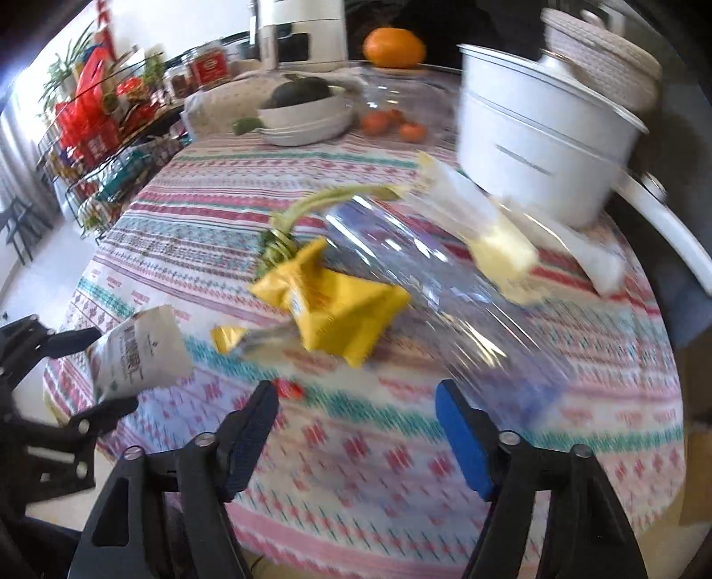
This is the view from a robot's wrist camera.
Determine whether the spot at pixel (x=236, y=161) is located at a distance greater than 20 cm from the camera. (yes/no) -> yes
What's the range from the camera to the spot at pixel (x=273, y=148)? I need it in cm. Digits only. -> 37.7
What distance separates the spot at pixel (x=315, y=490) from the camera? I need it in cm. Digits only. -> 14.3
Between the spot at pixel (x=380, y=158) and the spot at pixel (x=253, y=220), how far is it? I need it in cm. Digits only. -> 19.0
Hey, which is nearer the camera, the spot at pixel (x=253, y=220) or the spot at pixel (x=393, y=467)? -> spot at pixel (x=393, y=467)
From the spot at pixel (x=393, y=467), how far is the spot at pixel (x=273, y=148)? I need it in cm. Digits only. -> 46.1
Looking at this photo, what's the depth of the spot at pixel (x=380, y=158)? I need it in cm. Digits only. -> 33.1
